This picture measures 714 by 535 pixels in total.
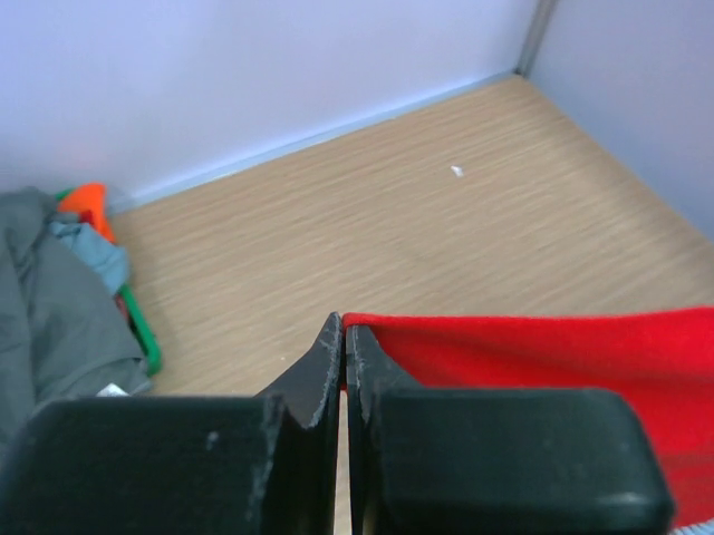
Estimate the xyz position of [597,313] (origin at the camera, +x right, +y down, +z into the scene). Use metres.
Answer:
(0.369, 0.068, 0.671)

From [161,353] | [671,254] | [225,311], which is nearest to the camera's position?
[161,353]

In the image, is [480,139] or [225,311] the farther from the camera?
[480,139]

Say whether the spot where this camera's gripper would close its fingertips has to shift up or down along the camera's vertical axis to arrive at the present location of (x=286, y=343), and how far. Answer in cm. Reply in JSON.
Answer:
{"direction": "down", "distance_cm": 9.1}

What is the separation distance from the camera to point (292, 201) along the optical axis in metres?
0.789

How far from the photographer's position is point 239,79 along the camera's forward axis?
0.712 meters

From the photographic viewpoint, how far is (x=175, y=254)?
730 mm

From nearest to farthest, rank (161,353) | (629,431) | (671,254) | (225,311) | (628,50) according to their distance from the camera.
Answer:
(629,431)
(161,353)
(225,311)
(671,254)
(628,50)

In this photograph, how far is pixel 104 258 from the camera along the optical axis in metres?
0.606

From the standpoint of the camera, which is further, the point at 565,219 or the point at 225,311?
the point at 565,219

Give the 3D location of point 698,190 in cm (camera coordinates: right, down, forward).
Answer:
(59.7, -14.0, 75.8)

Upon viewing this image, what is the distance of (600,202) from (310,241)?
526 mm

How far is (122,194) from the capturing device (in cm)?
77.8

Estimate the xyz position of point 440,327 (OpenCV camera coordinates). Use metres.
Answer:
(0.027, 0.019, 0.143)

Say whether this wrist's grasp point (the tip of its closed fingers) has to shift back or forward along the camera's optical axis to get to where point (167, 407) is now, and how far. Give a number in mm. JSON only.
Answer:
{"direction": "back", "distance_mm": 116}

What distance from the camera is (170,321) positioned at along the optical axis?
0.666m

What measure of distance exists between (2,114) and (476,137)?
0.775 metres

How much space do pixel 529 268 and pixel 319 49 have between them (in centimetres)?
50.8

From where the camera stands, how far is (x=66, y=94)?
60.3cm

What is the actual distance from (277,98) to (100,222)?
35.9cm

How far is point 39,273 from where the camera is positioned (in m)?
0.549

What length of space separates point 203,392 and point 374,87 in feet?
2.104

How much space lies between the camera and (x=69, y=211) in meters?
0.668

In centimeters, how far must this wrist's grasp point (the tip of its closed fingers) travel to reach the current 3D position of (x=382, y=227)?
61.6

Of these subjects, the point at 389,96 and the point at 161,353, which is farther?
the point at 389,96

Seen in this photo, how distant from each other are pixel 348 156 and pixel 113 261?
0.452 metres

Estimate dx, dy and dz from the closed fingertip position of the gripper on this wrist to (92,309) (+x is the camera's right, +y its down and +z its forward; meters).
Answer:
(-0.334, 0.032, 0.402)
